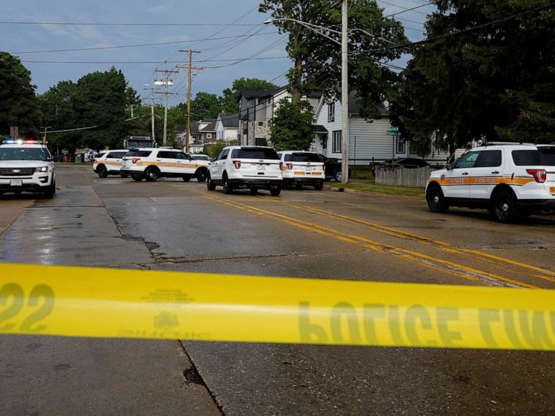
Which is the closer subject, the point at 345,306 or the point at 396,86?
the point at 345,306

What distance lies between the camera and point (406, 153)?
187 ft

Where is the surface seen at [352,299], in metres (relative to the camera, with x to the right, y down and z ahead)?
(0.29, 0.36, 2.58)

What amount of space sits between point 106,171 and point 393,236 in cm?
3403

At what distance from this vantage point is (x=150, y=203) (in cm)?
1943

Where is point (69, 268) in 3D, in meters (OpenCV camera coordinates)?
(-0.86, 0.25, 2.71)

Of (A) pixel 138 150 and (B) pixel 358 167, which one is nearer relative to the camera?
(A) pixel 138 150

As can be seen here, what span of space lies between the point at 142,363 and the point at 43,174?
675 inches

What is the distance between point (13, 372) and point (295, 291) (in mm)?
2621

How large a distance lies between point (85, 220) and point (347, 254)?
7149mm

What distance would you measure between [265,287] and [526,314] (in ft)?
3.33

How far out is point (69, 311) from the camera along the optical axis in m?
2.49

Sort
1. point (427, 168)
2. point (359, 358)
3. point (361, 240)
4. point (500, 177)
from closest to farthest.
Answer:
point (359, 358), point (361, 240), point (500, 177), point (427, 168)

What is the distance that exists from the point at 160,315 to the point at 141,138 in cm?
6600

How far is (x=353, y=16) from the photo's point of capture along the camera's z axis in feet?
155

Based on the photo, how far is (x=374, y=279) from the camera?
294 inches

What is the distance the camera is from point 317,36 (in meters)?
48.4

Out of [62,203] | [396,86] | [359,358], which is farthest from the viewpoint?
[396,86]

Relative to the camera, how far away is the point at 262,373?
4.37 metres

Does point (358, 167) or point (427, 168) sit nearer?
point (427, 168)

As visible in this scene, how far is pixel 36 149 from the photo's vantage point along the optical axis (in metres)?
21.6

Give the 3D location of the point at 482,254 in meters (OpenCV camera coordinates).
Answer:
(2.98, 0.68, 9.60)

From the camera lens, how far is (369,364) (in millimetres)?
4594
